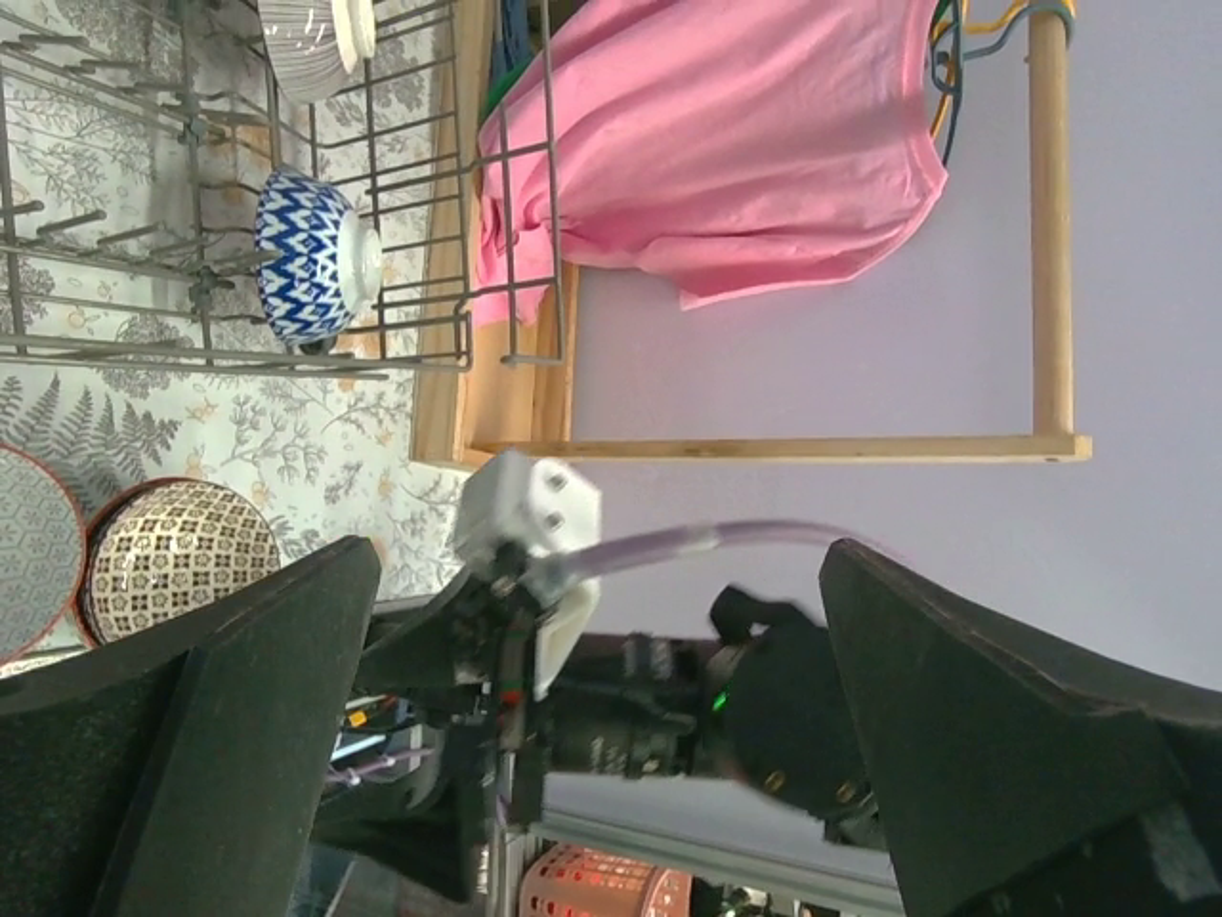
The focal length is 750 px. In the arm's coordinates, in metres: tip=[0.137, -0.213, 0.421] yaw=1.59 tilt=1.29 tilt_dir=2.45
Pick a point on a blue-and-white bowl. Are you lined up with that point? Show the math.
Blue-and-white bowl: at (325, 277)
Spot straight below the gripper: left of the picture
Offset right in the picture ≈ 0.231 m
Offset up in the picture ≈ 0.123 m
Picture right, in the arm's axes = (cos(yaw), sin(yaw)) = (cos(1.59), sin(1.59)) = (-0.019, 1.000)
Picture up, in the arm's axes = (-sin(yaw), cos(yaw)) = (-1.000, -0.019)
Move = offset right × picture right + offset up × picture up = 0.231 × (-0.019, 1.000) + 0.123 × (-1.000, -0.019) = (-0.127, 0.229) m
New position = tip + move = (0.137, -0.213) + (-0.127, 0.229) = (0.010, 0.016) m
Length of the move = √((-0.127)² + 0.229²) = 0.262 m
Lined up (within 0.02 m)? 0.262 ≥ 0.02, so no
